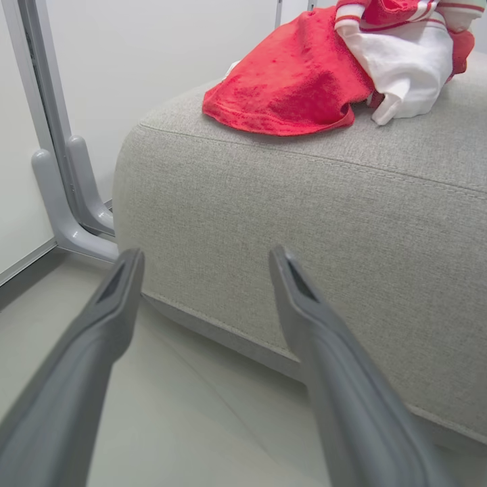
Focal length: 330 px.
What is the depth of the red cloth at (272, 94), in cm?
28.1
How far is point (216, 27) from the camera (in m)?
0.939
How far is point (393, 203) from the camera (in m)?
0.251
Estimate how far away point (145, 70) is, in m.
0.727
